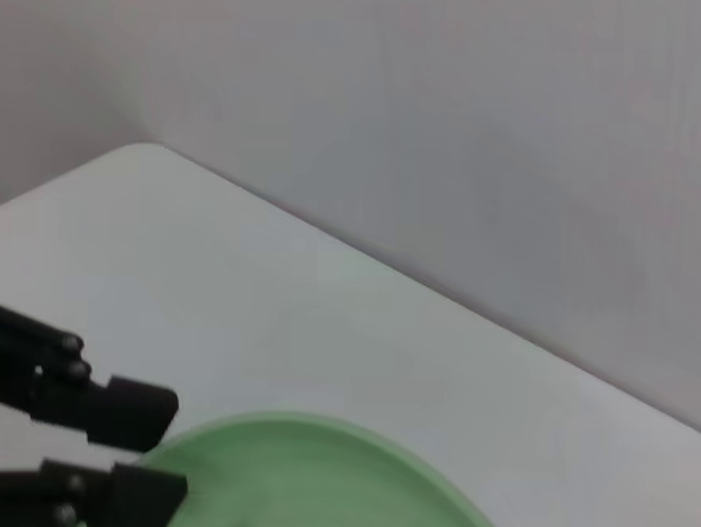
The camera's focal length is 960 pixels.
### Let me know whether the spot at (390, 58) is farther from the camera than 1100mm. Yes or no?
no

### Let me know whether the spot at (371, 420) is farther from the camera than 760mm. Yes or no?
no

### Let me know whether the spot at (278, 50) is farther from the camera than 250mm. Yes or no?
yes

### Let me know whether the spot at (574, 224) is farther from the camera than 880mm. Yes or no?
no

### Let me know whether the spot at (321, 187) is farther from the camera than 980mm. Yes or no?
no

### Let me know whether the spot at (655, 452) is farther from the camera than 880mm. Yes or no?
no

